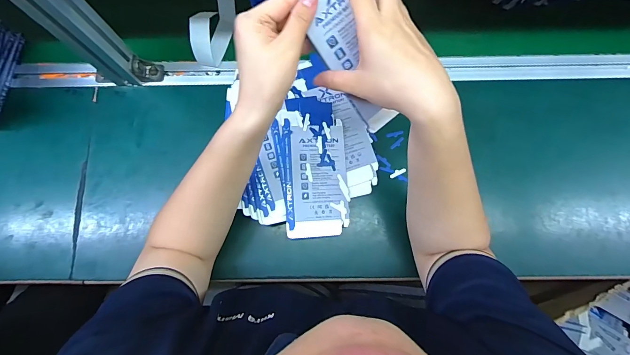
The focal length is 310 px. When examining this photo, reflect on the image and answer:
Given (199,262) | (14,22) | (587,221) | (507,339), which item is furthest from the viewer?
(14,22)

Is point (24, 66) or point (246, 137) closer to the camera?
point (246, 137)

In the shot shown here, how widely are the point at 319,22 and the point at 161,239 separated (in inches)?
11.30

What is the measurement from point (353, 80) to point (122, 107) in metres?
0.39

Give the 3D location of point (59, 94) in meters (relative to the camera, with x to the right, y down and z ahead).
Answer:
(-0.404, -0.131, 0.496)

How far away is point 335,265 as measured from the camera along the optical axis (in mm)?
441

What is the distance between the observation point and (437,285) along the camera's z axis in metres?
0.32

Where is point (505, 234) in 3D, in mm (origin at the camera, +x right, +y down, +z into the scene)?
(271, 81, 447)

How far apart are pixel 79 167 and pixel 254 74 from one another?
363 millimetres

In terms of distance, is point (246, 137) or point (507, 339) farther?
point (246, 137)

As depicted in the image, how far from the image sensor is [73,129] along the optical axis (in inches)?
19.22

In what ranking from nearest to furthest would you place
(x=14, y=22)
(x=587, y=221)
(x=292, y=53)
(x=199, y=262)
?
1. (x=292, y=53)
2. (x=199, y=262)
3. (x=587, y=221)
4. (x=14, y=22)

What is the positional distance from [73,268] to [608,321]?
1224 mm

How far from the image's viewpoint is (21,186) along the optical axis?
1.549 feet

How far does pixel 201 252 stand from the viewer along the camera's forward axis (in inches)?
15.05

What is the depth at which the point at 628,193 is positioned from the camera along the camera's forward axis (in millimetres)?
451

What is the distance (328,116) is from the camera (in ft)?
1.49

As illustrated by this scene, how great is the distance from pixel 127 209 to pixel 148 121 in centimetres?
14.1

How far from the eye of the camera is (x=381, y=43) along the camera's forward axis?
26.7cm

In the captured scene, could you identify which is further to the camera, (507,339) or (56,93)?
(56,93)

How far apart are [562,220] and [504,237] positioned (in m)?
0.08

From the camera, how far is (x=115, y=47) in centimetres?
43.9

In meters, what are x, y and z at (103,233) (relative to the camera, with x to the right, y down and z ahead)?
(-0.303, 0.080, 0.449)
